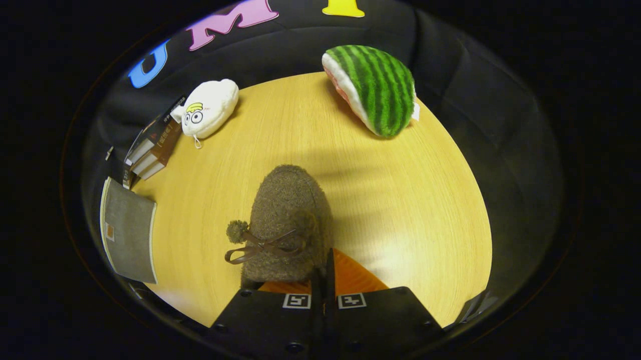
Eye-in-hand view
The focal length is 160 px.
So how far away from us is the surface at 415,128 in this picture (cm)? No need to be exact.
25 cm.
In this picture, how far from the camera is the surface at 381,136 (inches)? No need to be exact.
9 in.
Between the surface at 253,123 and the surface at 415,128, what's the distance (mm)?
327 mm.
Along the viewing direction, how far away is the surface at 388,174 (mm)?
214 mm.
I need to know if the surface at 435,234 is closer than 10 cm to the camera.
Nope.
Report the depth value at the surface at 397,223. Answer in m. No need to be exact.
0.18 m.
